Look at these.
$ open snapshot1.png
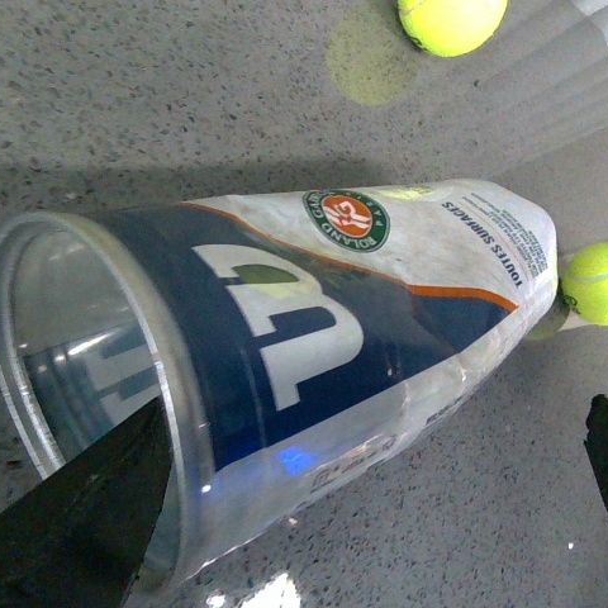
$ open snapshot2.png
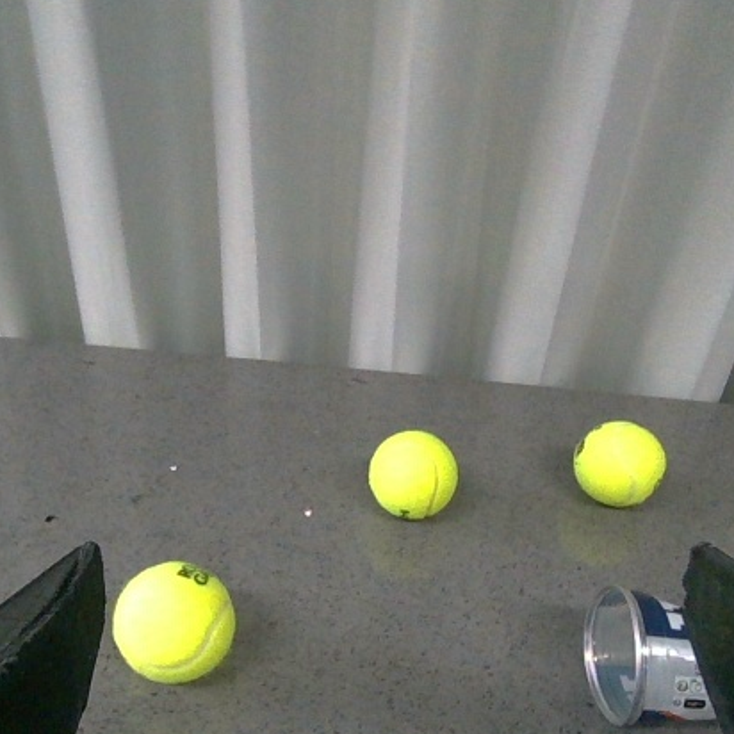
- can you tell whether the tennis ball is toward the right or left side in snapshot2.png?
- Left
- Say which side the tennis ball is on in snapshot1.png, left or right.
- Right
